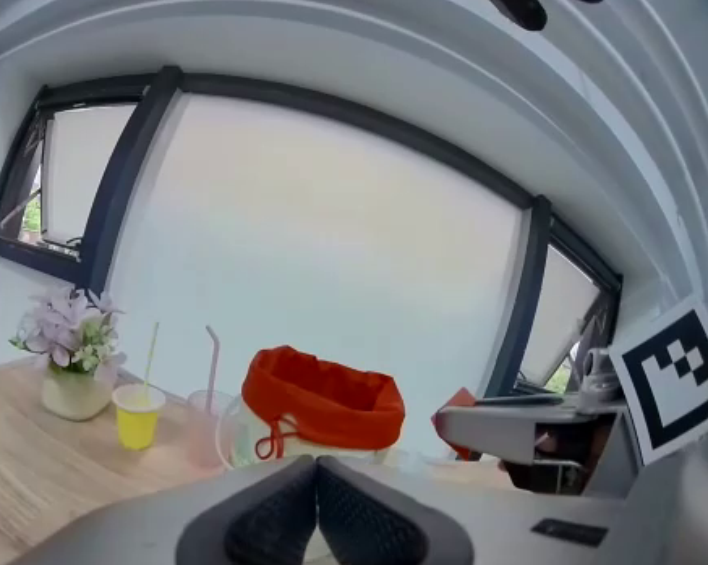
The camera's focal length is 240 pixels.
**Question:** Pick the nearer of the yellow cup at [136, 415] and the spot at pixel [112, 313].
**Answer:** The yellow cup at [136, 415].

**Question:** Determine whether the spot at pixel [365, 136] is positioned at a distance of less than 24 inches from the camera.
**Answer:** No.

**Question:** What's the spatial distance between the yellow cup at [136, 415] and the spot at pixel [185, 386]?
**Answer:** About 24.6 inches.

**Question:** The spot at pixel [449, 381] and the spot at pixel [392, 248]: distance?
**Answer:** About 22.9 inches.

**Question:** What's the z-distance of the spot at pixel [185, 386] from the camera?
**Answer:** About 27.1 inches.

**Question:** Determine whether the spot at pixel [392, 248] is positioned at a distance of less than 65 inches from the camera.
**Answer:** Yes.

**Question:** How much is the distance from the spot at pixel [443, 209] to the spot at pixel [357, 237]?
**Answer:** About 15.0 inches.

